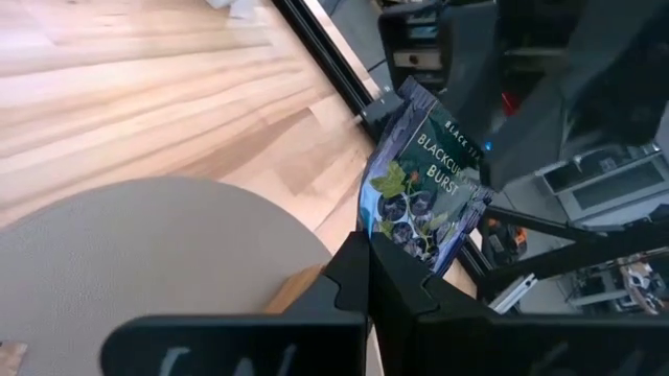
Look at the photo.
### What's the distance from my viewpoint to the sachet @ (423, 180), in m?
about 0.111 m

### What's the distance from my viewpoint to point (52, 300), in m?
about 0.208 m

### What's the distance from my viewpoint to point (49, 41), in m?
about 0.279 m

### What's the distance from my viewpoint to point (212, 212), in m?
about 0.318 m

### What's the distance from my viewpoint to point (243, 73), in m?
about 0.445 m

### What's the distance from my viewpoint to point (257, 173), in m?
about 0.383 m

